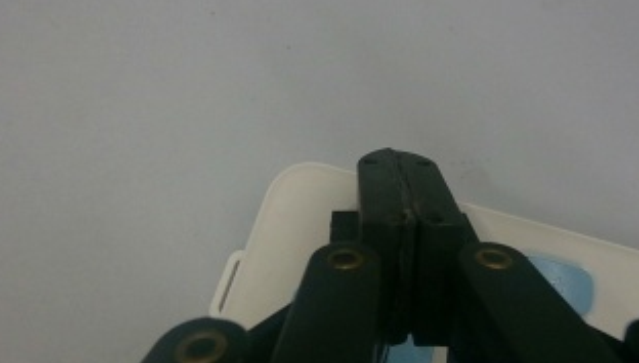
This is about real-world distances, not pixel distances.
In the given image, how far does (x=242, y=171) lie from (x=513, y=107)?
0.307 ft

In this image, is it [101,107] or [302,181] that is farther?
[101,107]

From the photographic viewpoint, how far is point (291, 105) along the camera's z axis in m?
0.15

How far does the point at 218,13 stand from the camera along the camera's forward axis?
0.17 m

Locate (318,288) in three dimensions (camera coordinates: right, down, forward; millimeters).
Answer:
(0, 15, 65)

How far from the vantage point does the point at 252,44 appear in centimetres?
16.1

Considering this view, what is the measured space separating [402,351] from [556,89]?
0.366 feet

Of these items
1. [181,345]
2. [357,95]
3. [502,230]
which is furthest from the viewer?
[357,95]

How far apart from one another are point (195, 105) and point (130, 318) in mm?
69

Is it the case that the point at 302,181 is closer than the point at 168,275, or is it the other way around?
the point at 302,181

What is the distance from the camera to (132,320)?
132 millimetres

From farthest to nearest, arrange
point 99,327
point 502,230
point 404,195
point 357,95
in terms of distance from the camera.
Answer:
point 357,95 > point 99,327 > point 502,230 > point 404,195

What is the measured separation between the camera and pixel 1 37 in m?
0.17

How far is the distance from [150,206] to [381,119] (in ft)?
0.26

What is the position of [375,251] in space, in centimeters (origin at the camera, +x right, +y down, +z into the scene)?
(0.9, 1.1, 7.4)

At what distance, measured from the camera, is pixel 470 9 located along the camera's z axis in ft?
0.53

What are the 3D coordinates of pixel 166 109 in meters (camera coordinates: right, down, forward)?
(-0.051, -0.024, 0.154)

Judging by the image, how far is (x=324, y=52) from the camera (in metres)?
0.16

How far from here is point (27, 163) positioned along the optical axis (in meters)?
0.15

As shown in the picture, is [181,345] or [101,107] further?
[101,107]

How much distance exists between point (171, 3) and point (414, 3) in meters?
0.09

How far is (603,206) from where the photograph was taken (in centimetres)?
13.5

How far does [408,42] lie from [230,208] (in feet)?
0.28
